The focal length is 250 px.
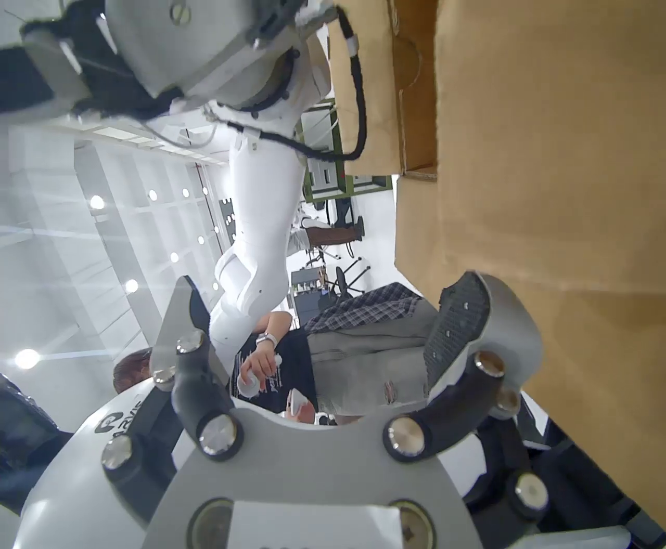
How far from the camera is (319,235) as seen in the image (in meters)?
3.068

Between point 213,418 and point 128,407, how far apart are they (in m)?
0.381

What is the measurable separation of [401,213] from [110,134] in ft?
20.928

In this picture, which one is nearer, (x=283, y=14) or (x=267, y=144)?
(x=283, y=14)

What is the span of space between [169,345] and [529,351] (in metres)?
0.118

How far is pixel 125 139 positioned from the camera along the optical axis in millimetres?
4743

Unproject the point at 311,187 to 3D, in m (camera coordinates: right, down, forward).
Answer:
(-0.109, -0.623, 1.942)

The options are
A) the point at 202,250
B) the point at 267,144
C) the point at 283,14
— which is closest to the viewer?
the point at 283,14

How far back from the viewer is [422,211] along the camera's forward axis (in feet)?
0.852

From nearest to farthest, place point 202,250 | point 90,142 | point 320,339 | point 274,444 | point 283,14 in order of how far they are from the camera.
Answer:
point 274,444, point 283,14, point 320,339, point 90,142, point 202,250

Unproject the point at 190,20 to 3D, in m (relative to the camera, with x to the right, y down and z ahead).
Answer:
(-0.049, -0.092, 0.083)

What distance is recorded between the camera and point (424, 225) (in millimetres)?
259

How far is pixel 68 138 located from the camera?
3.938 metres

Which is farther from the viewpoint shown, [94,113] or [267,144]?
[267,144]

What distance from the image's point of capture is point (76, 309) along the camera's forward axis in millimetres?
3725

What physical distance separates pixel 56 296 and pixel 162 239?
2.055 meters

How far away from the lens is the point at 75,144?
4050mm

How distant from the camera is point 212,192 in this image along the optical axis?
258.23 inches

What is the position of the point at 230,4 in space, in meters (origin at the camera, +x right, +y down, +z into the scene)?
(-0.033, -0.093, 0.080)

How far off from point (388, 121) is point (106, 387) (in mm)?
5585

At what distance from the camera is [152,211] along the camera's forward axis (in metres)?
5.090

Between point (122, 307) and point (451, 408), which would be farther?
point (122, 307)

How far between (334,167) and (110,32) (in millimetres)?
1969
